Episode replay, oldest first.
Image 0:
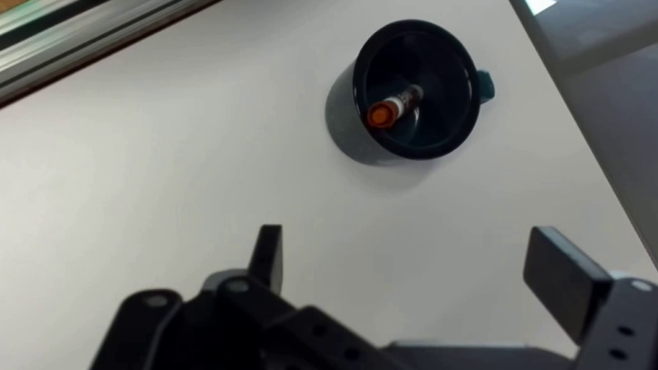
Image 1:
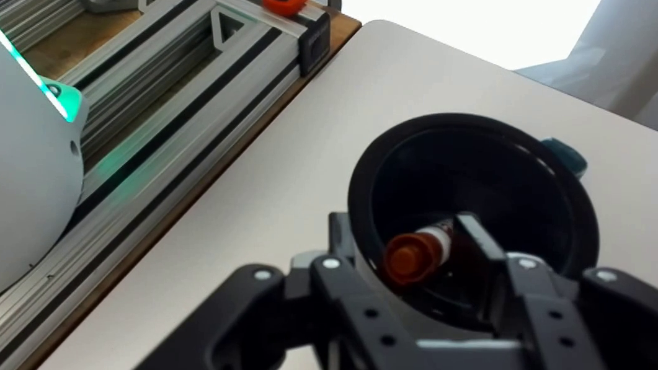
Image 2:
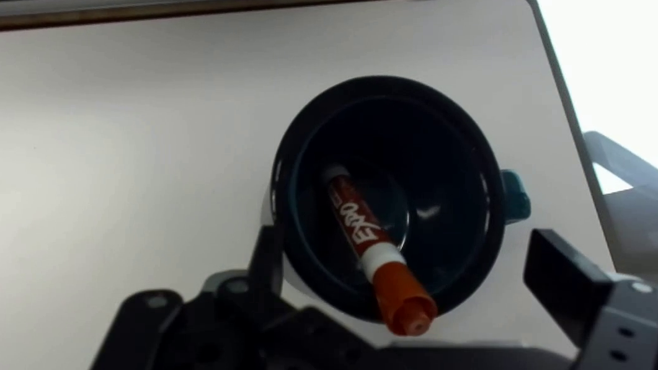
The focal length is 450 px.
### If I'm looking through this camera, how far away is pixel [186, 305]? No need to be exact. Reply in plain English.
Depth: 11 cm.

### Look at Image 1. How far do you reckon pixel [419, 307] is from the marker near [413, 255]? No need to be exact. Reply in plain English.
The distance is about 2 cm.

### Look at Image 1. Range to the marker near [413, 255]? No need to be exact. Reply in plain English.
It's about 17 cm away.

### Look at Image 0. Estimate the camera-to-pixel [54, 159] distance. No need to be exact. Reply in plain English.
About 35 cm from the camera.

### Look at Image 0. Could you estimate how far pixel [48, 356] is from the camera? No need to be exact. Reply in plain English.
34 cm from the camera.

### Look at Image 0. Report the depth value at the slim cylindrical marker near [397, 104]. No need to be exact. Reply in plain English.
33 cm from the camera.

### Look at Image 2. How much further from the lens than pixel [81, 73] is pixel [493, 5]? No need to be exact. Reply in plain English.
Just about 8 cm.

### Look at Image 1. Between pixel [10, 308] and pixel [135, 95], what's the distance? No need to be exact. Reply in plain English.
Roughly 16 cm.

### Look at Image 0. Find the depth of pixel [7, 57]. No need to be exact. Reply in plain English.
That's 31 cm.

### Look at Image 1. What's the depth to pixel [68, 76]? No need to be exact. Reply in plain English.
31 cm from the camera.

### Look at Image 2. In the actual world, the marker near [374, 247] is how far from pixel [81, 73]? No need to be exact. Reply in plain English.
It comes to 20 cm.

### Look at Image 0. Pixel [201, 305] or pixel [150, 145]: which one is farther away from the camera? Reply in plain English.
The more distant is pixel [150, 145].

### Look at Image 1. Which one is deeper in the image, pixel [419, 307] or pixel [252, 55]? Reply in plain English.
Pixel [252, 55], I'd say.

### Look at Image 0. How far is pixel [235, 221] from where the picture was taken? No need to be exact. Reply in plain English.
The camera is 38 cm from pixel [235, 221].

